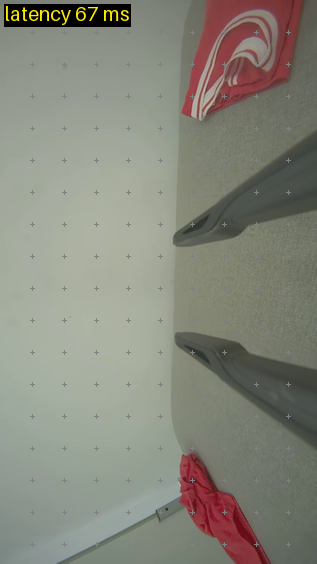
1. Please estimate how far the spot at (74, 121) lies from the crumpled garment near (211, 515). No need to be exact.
Roughly 86 cm.
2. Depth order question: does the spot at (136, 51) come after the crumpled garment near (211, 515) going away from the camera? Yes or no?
Yes.
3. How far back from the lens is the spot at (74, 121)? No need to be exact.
Roughly 46 cm.
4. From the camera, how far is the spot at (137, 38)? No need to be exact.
Roughly 46 cm.
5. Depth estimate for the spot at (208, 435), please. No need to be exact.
Roughly 43 cm.
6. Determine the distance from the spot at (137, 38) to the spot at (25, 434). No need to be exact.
Roughly 107 cm.
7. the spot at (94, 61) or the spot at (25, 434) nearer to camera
The spot at (94, 61).
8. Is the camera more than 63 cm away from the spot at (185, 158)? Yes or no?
No.
